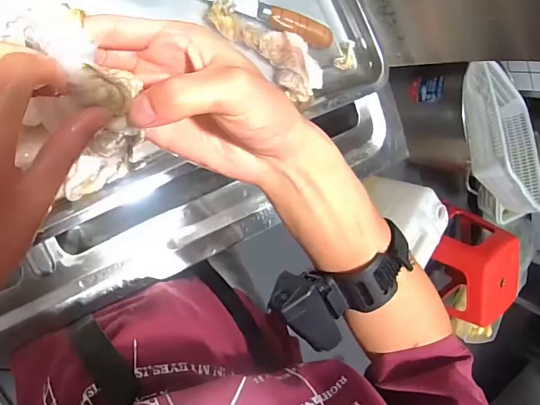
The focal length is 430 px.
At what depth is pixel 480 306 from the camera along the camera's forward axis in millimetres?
1442

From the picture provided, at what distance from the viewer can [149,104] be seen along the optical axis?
0.198 metres

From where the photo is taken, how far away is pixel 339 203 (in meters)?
0.273

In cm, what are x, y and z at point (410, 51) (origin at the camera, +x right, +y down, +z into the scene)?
(22.3, -22.0, 58.6)

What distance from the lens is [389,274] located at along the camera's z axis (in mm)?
295

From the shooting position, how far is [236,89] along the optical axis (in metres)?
0.204

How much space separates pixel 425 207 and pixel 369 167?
2.430ft

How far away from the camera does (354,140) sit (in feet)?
1.972

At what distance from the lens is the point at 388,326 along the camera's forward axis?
12.17 inches

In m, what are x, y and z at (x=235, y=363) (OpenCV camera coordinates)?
(-0.027, 0.148, 0.379)

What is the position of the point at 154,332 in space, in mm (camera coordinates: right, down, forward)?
(-104, 119, 369)

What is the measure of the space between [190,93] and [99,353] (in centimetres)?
26.4

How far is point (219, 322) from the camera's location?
40.9cm

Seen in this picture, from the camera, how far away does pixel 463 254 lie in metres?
1.427
